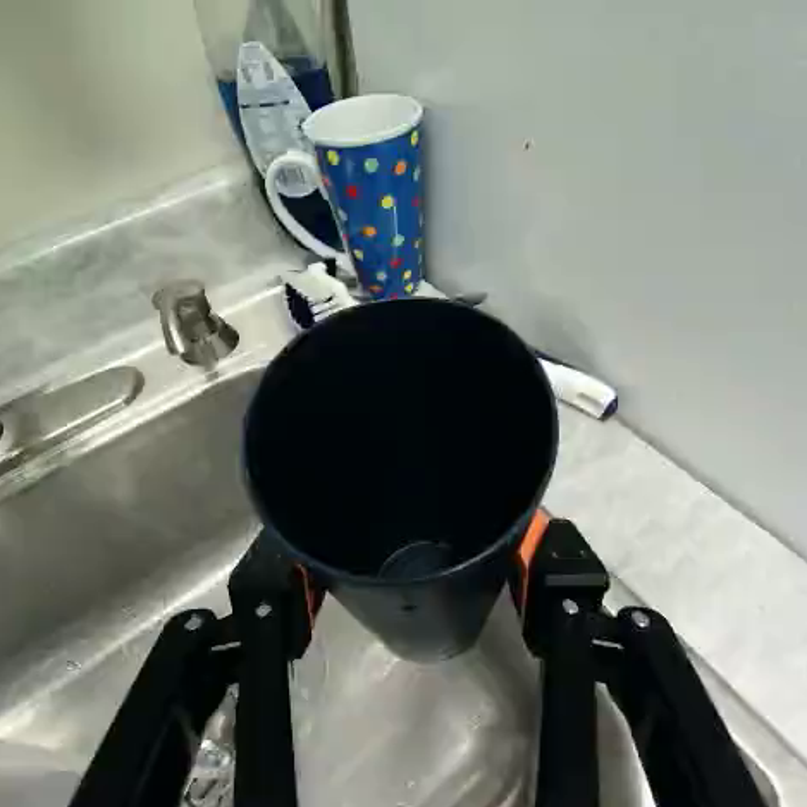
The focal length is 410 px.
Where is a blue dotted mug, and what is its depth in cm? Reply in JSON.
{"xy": [372, 197], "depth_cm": 30.9}
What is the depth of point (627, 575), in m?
0.240
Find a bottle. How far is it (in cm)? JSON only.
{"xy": [269, 88], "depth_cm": 30.6}
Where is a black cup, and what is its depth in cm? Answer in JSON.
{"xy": [406, 455], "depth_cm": 16.8}
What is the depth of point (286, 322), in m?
0.396
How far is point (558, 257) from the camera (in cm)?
27.7
